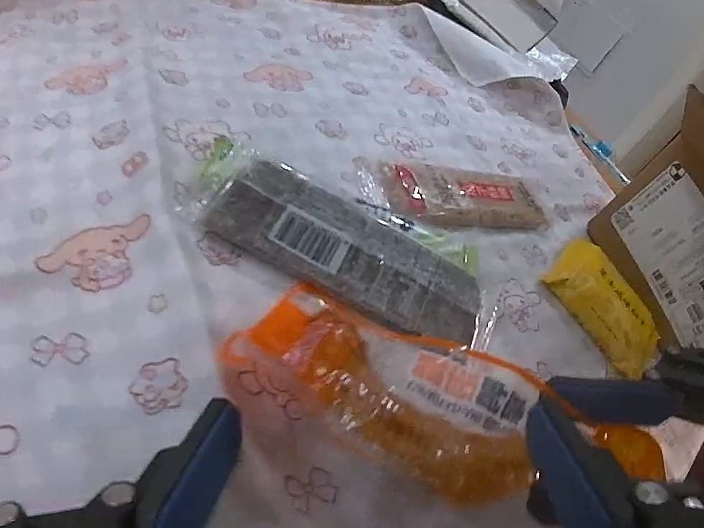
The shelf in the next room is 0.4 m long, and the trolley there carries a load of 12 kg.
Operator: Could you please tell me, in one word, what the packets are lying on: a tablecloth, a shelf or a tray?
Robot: Tablecloth
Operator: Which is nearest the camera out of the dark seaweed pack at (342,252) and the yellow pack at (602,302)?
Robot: Depth-wise, of the dark seaweed pack at (342,252) and the yellow pack at (602,302), the nearer is the dark seaweed pack.
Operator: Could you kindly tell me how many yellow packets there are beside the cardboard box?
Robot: There is one yellow packet.
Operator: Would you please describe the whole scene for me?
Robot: Several wrapped packets lie on a pale checked cloth printed with cartoon characters and bows. A dark gripper reaches in from the bottom of the view, close to a clear packet with orange edges. A cardboard box with a white label stands at the right.
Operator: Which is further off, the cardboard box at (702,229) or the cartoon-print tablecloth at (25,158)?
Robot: Of the cardboard box at (702,229) and the cartoon-print tablecloth at (25,158), the more distant from the viewpoint is the cardboard box.
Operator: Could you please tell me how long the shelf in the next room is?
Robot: It is 0.4 m long.
